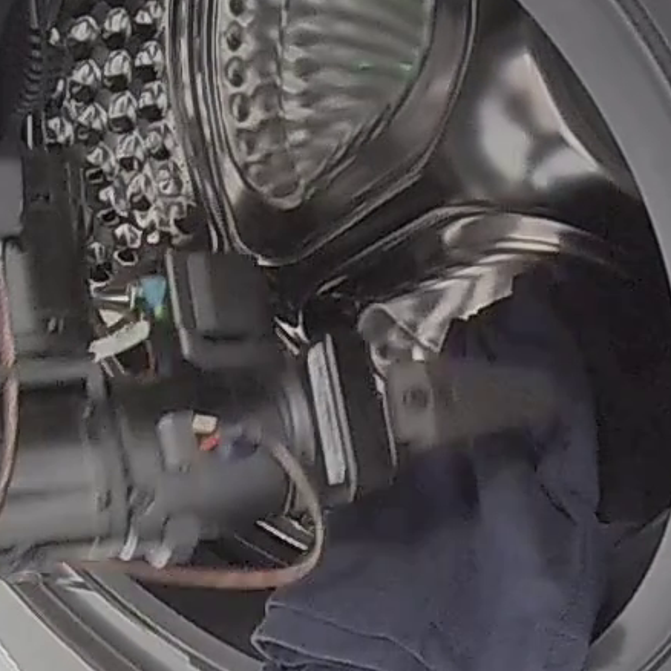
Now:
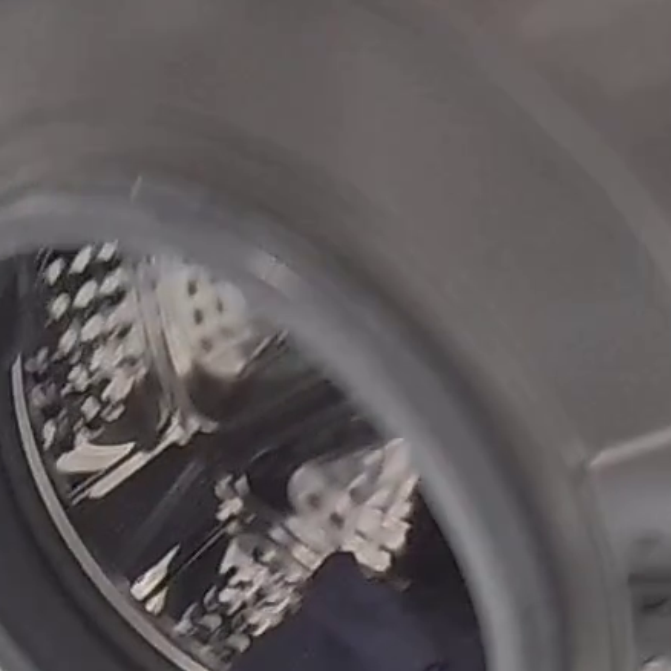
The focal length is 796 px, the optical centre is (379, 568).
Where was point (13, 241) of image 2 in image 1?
out of view
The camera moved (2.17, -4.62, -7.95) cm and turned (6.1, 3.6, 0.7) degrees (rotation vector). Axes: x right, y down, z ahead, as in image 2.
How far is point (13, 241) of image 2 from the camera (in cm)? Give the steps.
Same point in image 1: out of view, so can't triangulate
Depth ≈ 23.1 cm
